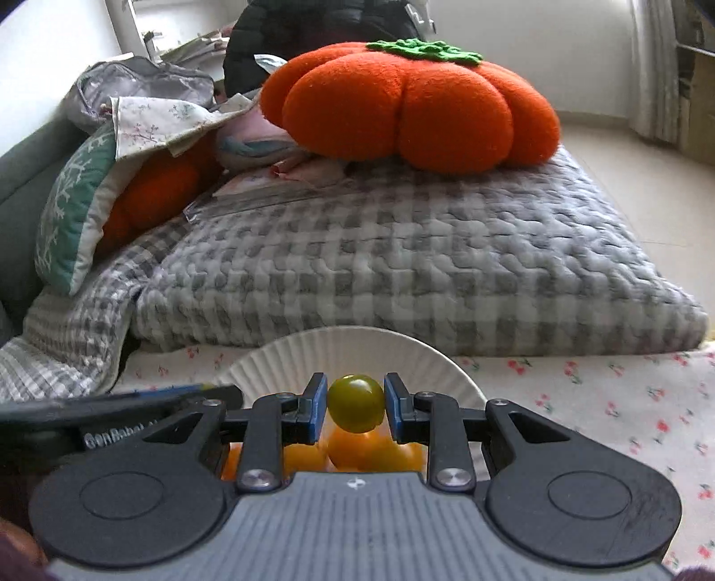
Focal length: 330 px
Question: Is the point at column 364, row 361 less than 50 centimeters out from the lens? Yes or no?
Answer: yes

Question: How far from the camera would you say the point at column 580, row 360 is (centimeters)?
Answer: Approximately 20.0 centimeters.

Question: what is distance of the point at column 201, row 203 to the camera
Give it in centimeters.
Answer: Approximately 40.0 centimeters.

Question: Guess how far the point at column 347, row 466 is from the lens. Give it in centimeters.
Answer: 17.0 centimeters or so.

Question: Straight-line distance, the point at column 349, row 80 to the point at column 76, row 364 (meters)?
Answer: They're about 0.467 meters apart.

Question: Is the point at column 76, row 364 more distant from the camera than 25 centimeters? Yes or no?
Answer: yes

